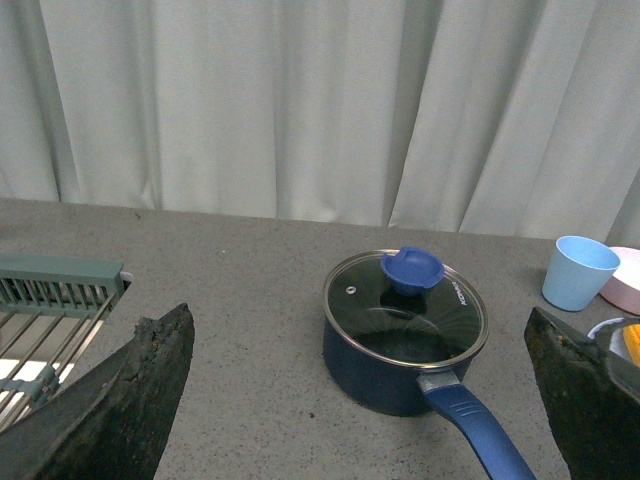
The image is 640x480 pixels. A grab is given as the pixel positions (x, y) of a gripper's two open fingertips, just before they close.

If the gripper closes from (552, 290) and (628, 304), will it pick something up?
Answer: No

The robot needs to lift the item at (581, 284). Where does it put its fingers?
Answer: [[544, 256], [615, 283]]

